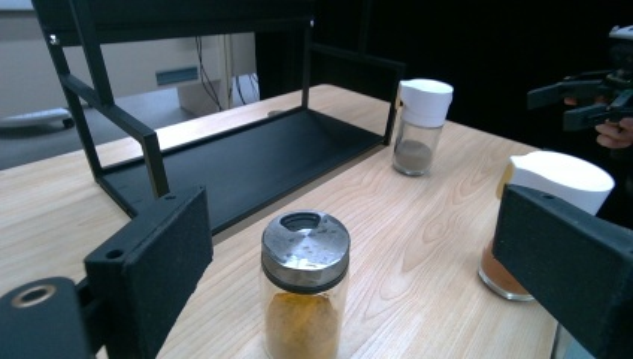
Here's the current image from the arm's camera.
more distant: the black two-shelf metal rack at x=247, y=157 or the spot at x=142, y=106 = the spot at x=142, y=106
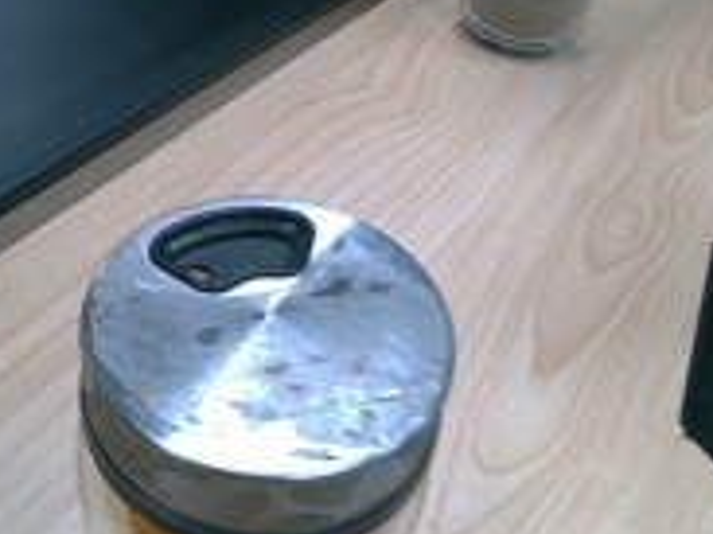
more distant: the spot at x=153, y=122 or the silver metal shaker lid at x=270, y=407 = the spot at x=153, y=122
